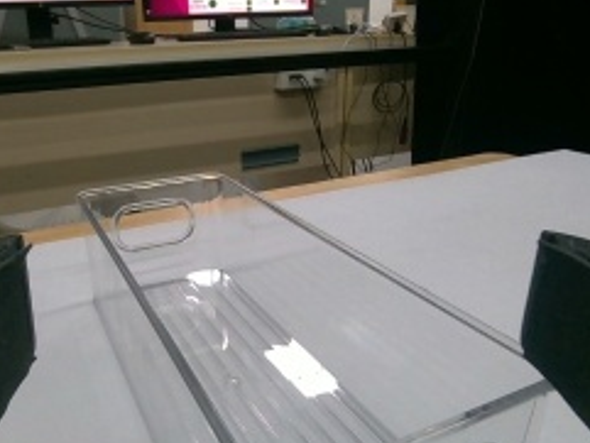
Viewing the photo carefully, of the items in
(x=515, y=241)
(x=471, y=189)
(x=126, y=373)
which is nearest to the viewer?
(x=126, y=373)

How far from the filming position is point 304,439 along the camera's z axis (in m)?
0.23

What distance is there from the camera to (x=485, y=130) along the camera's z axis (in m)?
1.66

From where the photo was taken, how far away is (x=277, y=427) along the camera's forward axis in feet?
0.78

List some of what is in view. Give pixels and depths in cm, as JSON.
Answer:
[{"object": "wooden desk", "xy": [189, 138], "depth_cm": 158.9}]

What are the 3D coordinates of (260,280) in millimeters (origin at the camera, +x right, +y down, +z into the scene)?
(-22, 35, 320)

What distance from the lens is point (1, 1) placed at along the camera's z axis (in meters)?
1.52

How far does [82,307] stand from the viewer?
339 mm

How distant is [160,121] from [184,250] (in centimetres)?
124.5

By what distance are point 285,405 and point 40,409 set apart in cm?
12.0

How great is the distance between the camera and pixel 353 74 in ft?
5.98

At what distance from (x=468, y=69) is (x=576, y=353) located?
160.3cm

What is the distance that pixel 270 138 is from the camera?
1734mm

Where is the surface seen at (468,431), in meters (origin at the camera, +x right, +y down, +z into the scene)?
(0.045, 0.055, 0.147)

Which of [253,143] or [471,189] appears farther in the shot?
[253,143]

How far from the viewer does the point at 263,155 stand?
68.73 inches

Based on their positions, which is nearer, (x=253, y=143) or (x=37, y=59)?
(x=37, y=59)

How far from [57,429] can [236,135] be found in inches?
58.26
